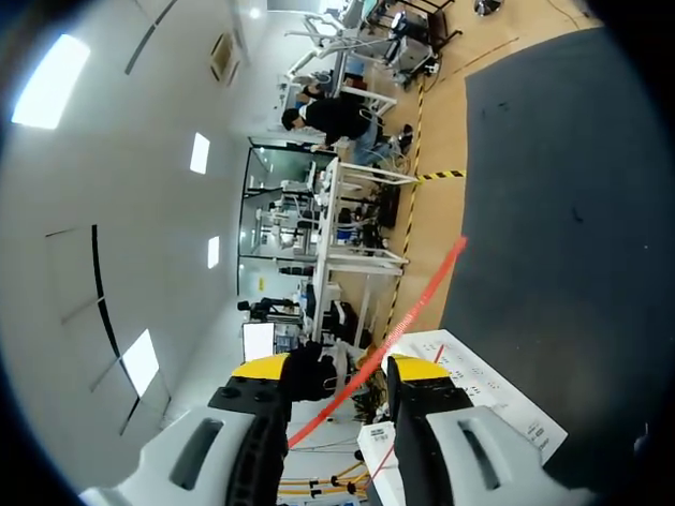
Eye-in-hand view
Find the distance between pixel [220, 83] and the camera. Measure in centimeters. 257.4 centimeters
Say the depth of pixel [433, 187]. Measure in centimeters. 159.8 centimeters
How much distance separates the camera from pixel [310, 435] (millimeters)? 1998 millimeters
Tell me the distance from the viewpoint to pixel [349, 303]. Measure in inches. 138.6 inches
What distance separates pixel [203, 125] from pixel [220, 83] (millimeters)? 874 millimeters
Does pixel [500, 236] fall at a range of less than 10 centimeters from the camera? no
